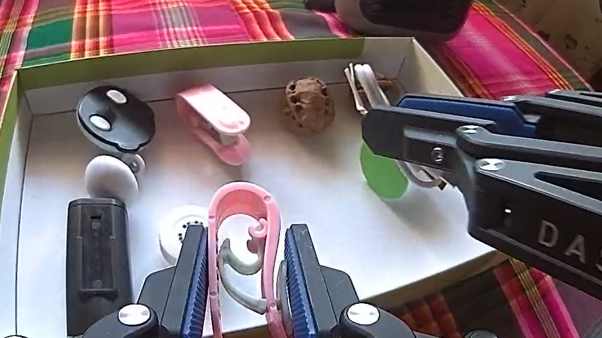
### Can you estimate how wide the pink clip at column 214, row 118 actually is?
0.026m

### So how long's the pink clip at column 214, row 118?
0.044m

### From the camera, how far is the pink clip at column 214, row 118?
0.186m

